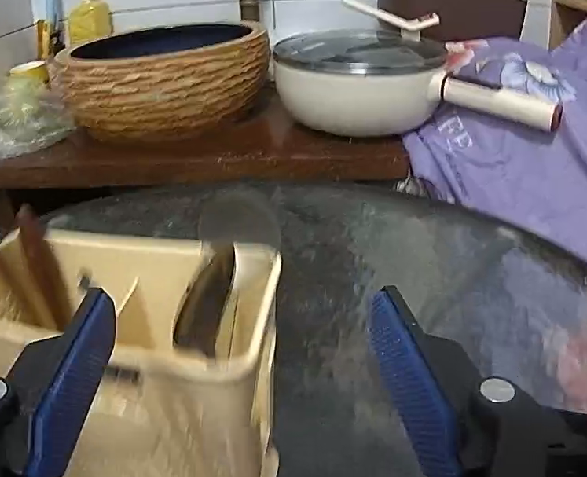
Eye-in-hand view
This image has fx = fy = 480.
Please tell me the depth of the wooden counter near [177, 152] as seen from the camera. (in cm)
about 69.7 centimetres

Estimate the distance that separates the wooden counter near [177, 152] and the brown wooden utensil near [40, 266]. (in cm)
about 50.1 centimetres

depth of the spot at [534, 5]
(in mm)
about 967 millimetres

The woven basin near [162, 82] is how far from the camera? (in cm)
about 64.7 centimetres

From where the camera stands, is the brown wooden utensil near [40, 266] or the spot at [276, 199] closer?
the brown wooden utensil near [40, 266]

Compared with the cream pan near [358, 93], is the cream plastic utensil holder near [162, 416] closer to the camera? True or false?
true

